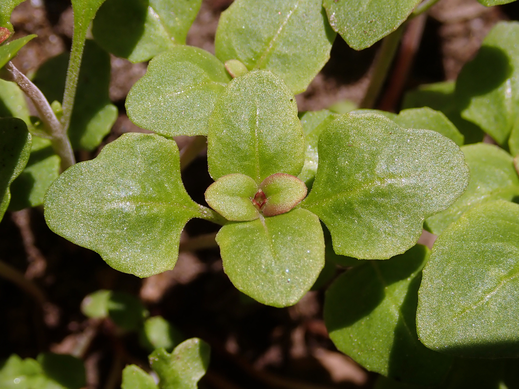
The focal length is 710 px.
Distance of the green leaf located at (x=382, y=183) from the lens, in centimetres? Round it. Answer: 5
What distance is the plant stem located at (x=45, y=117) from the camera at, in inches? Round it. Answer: 2
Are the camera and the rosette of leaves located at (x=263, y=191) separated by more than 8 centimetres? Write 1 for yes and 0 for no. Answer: 0
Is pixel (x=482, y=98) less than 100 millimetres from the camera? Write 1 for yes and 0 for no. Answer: 1
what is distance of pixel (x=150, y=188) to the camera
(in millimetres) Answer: 55
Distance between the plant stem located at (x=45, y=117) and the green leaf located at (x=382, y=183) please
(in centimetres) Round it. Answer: 3
